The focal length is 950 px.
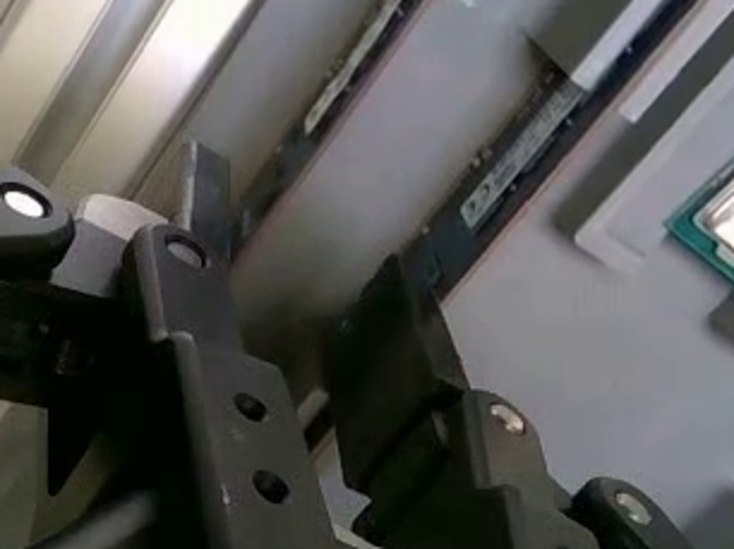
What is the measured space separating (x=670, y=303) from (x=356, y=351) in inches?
3.63

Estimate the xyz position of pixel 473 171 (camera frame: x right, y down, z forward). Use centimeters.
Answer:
(2.0, -2.0, 19.0)

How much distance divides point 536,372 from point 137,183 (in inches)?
3.86

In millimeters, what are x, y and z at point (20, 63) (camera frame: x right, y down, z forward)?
(-66, -40, 175)

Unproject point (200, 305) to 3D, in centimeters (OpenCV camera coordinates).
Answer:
(-1.9, 0.4, 10.8)

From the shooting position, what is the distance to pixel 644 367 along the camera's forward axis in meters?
0.222

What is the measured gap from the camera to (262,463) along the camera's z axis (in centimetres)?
8.2

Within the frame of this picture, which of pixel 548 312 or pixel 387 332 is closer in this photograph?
pixel 387 332

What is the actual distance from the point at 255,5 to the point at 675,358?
0.400 ft

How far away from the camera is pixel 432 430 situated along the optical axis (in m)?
0.123

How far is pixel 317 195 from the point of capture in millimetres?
191

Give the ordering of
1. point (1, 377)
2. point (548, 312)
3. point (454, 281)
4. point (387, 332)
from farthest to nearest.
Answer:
point (548, 312) → point (454, 281) → point (387, 332) → point (1, 377)

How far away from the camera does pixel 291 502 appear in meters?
0.079

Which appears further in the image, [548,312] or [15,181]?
[548,312]

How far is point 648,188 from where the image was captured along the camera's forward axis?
19.0 cm

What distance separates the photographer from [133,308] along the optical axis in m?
0.106

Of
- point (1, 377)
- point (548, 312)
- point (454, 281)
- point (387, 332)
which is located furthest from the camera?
point (548, 312)

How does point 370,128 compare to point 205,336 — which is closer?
point 205,336

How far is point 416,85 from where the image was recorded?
0.598ft

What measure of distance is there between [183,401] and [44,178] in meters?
0.116

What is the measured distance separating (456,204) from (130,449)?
0.360ft

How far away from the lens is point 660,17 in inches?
6.23

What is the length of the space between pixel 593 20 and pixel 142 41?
81 mm
